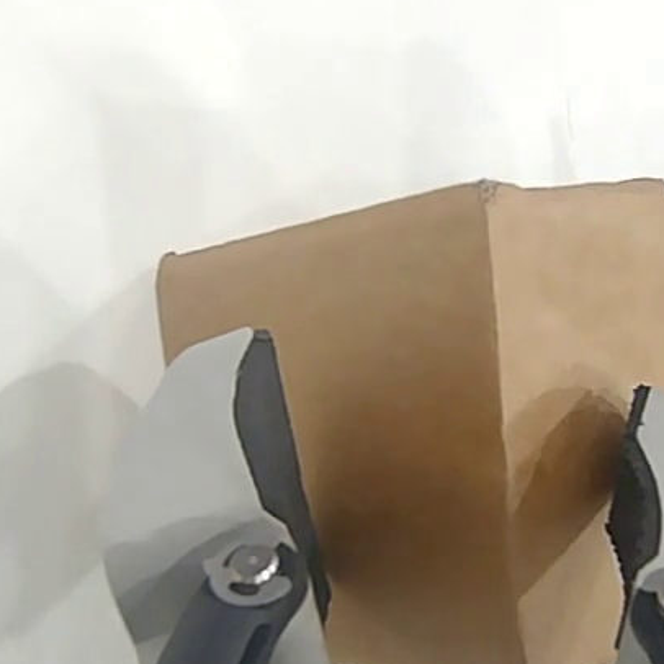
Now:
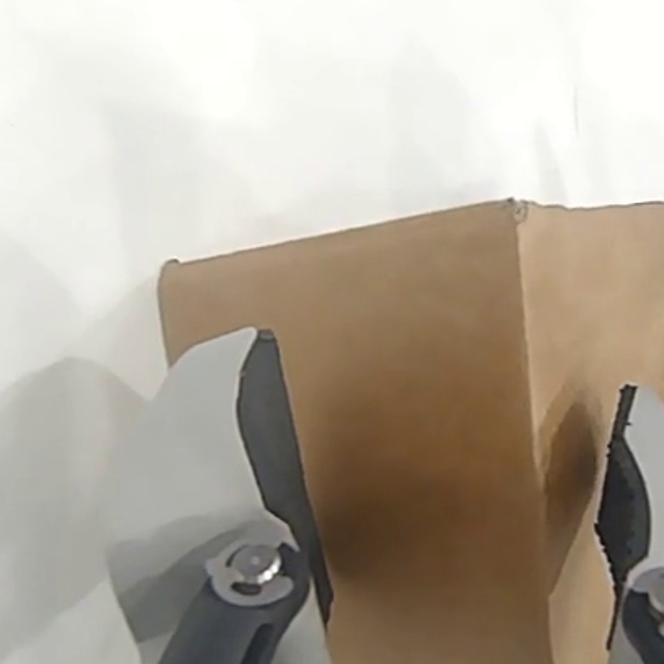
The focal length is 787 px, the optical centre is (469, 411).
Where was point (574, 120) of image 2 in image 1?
[569, 120]
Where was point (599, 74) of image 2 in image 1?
[594, 74]
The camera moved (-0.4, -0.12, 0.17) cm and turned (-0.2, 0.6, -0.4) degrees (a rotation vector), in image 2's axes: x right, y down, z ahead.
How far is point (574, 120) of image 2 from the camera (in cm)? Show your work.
Same point in image 1: (569, 120)
Lens distortion: small
Without the rotation = (569, 120) rotated by (0.2, -0.6, 0.4) degrees = (563, 118)
Shift in x = 563 - 574 = -11 px
Pixels from centre = 563 - 469 = 94 px
Depth = (focal length · move right - pixels from centre · move ahead) / shift = (787 · (-0.4) - 94 · 0.17) / (-11) = (-314.8 - 15.98) / (-11) = -330.78 / (-11) = 30.1 cm
